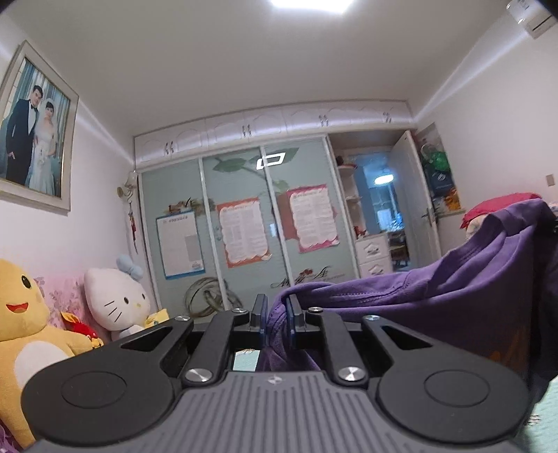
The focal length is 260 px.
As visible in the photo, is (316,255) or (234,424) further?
(316,255)

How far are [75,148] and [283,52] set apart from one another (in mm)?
1802

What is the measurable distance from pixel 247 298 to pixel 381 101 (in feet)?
8.694

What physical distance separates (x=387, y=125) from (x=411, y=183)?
0.721 meters

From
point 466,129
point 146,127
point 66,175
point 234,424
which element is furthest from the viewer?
point 146,127

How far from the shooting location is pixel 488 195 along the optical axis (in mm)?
1808

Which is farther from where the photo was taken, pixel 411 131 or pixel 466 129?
pixel 411 131

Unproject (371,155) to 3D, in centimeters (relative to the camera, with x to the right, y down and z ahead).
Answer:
(118.8, -98.2, 292.3)

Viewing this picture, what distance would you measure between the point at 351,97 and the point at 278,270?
2.044 metres

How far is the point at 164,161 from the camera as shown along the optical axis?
2.379 metres

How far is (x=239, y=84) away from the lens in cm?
208.2

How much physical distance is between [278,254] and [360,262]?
0.838 m

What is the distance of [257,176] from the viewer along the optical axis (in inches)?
98.17

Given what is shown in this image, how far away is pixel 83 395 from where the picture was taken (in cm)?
4.1

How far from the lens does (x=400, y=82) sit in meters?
2.233

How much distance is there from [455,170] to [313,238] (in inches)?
66.97

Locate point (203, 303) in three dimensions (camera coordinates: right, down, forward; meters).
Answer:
(-0.696, 0.659, 2.367)

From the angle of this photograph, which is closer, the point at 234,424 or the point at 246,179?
the point at 234,424

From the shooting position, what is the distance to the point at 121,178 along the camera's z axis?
206.9 cm

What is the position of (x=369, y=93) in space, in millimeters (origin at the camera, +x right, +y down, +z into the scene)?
(1055, -1592, 2448)

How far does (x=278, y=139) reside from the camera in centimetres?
246.9

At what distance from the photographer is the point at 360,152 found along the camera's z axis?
2.886 metres

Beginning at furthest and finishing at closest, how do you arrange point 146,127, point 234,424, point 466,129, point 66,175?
point 146,127 > point 466,129 > point 66,175 > point 234,424
